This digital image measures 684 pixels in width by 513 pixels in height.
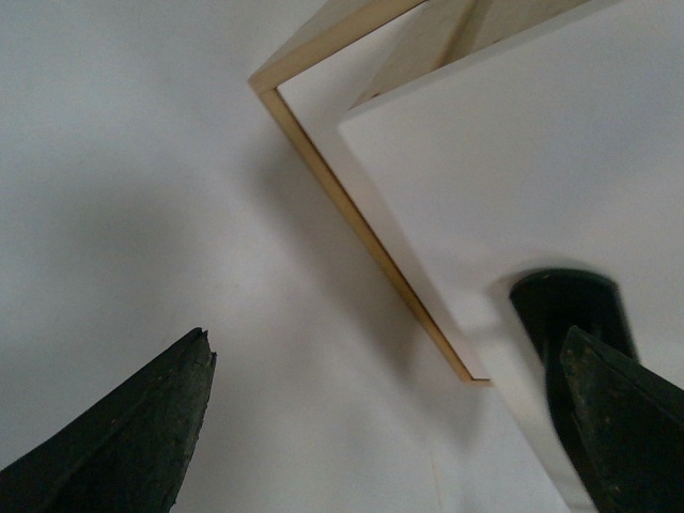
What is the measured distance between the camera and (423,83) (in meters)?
0.097

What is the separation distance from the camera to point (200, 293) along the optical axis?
7.95 inches

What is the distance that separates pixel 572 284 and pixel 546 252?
0.011 m

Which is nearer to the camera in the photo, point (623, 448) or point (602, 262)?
point (623, 448)

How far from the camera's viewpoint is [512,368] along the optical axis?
15.8 centimetres

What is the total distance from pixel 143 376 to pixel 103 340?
10.2 centimetres

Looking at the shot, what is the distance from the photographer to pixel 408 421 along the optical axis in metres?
0.322

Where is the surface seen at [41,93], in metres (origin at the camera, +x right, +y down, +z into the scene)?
(-0.116, -0.065, 0.163)

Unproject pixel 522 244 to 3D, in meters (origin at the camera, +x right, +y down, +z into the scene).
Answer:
(0.049, -0.005, 0.116)

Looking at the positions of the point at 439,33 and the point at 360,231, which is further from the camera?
the point at 360,231

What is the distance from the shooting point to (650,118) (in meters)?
0.085

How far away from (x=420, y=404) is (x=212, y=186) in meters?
0.235

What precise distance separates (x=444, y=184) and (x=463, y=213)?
0.034ft

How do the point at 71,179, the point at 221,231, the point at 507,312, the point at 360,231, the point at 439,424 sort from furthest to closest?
the point at 439,424
the point at 360,231
the point at 221,231
the point at 71,179
the point at 507,312

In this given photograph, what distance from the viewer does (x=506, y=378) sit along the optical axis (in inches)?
6.47

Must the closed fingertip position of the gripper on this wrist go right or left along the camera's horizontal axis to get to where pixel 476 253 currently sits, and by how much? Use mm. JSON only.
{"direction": "right", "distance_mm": 29}

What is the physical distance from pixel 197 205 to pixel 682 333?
196mm

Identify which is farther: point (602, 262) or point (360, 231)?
point (360, 231)

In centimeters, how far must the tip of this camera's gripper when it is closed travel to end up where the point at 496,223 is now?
4.5

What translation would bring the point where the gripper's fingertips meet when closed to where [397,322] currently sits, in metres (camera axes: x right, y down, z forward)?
(0.033, 0.028, 0.233)

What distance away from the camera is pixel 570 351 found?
3.87 inches

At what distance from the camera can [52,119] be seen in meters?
0.164

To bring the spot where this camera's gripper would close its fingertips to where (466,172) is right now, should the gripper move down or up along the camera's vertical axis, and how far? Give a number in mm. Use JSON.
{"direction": "up", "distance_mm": 41}

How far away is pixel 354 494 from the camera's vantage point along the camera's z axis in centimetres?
26.1

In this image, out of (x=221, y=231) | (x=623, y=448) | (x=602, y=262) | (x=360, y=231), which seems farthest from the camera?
(x=360, y=231)

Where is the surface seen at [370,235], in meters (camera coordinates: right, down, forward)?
(0.021, -0.019, 0.309)

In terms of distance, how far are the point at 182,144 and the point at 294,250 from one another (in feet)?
0.283
